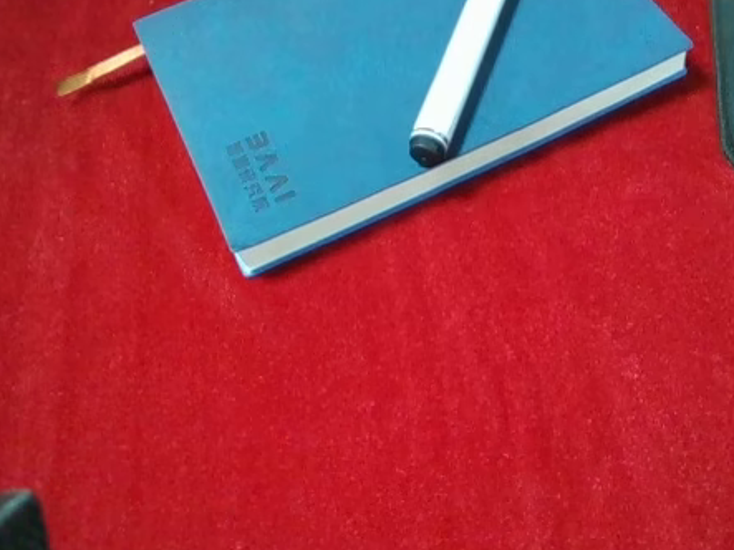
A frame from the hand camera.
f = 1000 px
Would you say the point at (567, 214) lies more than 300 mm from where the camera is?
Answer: yes
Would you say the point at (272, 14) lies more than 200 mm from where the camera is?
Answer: yes
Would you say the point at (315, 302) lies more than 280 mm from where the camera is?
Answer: yes
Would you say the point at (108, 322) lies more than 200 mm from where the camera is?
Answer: yes
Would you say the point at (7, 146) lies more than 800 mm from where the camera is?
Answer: no
